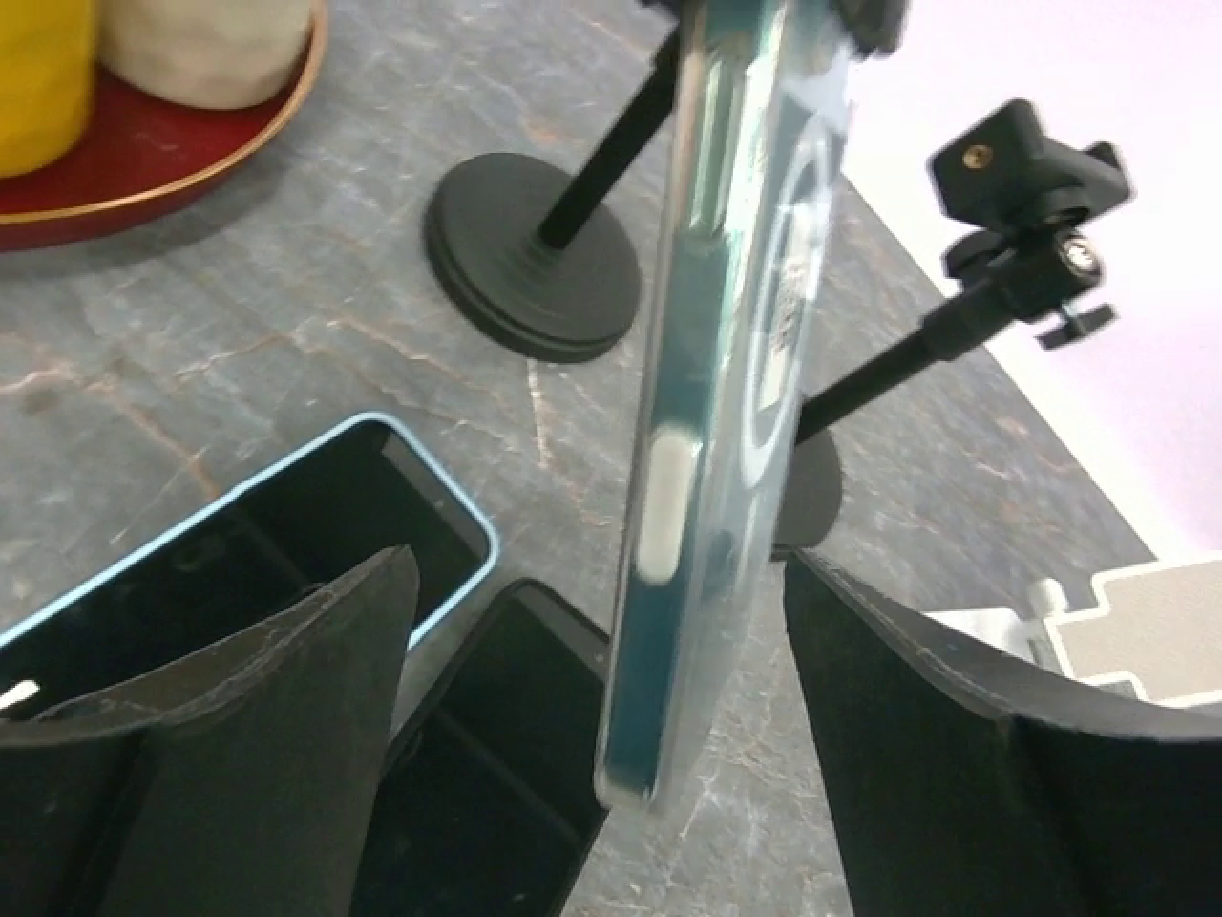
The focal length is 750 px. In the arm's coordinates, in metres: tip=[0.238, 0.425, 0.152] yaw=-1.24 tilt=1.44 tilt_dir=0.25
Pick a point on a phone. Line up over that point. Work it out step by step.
Phone: pixel (363, 491)
Going straight down, the gripper lands at: (598, 564)
Offset right in the image ≈ -0.025 m
Offset up in the image ≈ 0.067 m
Image right, in the arm's axes = (cos(yaw), sin(yaw)) = (cos(-1.24), sin(-1.24)) = (0.325, -0.946)
Image up, in the arm's axes = (-sin(yaw), cos(yaw)) = (0.946, 0.325)
Move = offset right × image right + offset up × image up = -0.025 × (0.325, -0.946) + 0.067 × (0.946, 0.325) = (0.055, 0.045) m
Goal = tip + move = (0.238, 0.425) + (0.055, 0.045) = (0.293, 0.470) m
Distance to move = √(0.055² + 0.045²) = 0.071 m
Lined up already (within 0.02 m)? 0.071 ≥ 0.02, so no
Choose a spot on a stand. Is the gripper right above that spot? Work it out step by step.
Stand: pixel (541, 277)
Going straight down, the gripper lands at: (598, 564)
Offset right in the image ≈ 0.032 m (measured parallel to the ground, though from here the point appears left of the landing spot)
Offset up in the image ≈ 0.187 m
Image right, in the arm's axes = (cos(yaw), sin(yaw)) = (cos(-1.24), sin(-1.24)) = (0.325, -0.946)
Image up, in the arm's axes = (-sin(yaw), cos(yaw)) = (0.946, 0.325)
Move = offset right × image right + offset up × image up = 0.032 × (0.325, -0.946) + 0.187 × (0.946, 0.325) = (0.187, 0.031) m
Goal = tip + move = (0.238, 0.425) + (0.187, 0.031) = (0.425, 0.456) m
Distance to move = √(0.187² + 0.031²) = 0.190 m
Lined up (within 0.02 m)? 0.190 ≥ 0.02, so no
